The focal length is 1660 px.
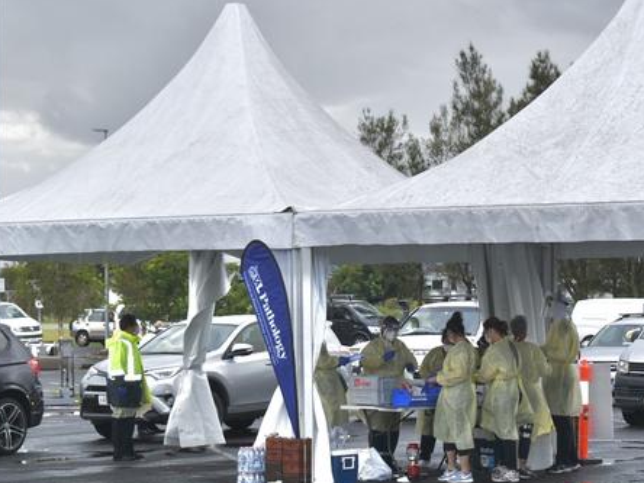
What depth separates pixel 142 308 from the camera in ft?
162

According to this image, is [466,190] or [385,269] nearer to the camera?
[466,190]

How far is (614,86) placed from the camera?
16.0 meters

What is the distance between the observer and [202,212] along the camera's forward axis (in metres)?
16.4

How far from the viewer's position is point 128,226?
16.7 meters

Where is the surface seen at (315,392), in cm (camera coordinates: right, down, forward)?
(-6, 143, 1572)

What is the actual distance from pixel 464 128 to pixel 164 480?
34.4 meters

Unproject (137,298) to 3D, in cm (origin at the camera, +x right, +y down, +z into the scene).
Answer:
(-552, 169, 4950)

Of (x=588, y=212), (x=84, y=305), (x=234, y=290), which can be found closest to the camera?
(x=588, y=212)

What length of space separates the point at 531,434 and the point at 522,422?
341 mm

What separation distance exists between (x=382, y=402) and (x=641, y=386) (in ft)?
24.6

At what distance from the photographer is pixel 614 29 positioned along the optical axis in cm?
1665

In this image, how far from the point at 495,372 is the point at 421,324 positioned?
11.8 m

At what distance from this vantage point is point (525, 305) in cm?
1801

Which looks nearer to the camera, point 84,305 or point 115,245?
point 115,245

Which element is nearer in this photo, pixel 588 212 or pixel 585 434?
pixel 588 212

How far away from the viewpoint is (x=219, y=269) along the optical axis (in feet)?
70.6

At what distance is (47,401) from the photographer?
104 ft

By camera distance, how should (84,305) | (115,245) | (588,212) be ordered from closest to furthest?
(588,212) → (115,245) → (84,305)

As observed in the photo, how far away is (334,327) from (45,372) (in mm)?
12214

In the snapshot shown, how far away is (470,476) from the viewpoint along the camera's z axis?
16258 mm

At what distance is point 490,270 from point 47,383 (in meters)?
21.7

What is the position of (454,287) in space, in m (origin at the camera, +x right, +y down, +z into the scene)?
(5.17, 1.81, 64.46)
